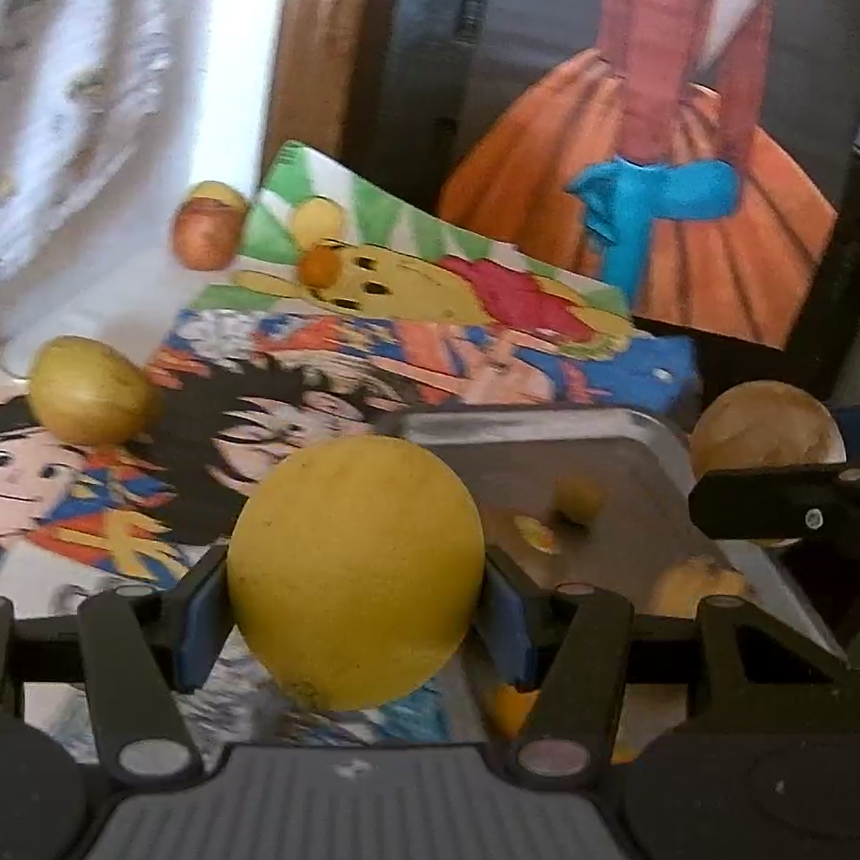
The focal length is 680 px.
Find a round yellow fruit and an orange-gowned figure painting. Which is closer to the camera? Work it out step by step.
Round yellow fruit: at (356, 554), depth ≈ 12.1 cm
Orange-gowned figure painting: at (636, 170), depth ≈ 82.5 cm
Depths: 12.1 < 82.5
Closer: round yellow fruit
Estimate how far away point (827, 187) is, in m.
0.808
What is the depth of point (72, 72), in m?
0.357
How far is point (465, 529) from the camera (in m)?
0.131
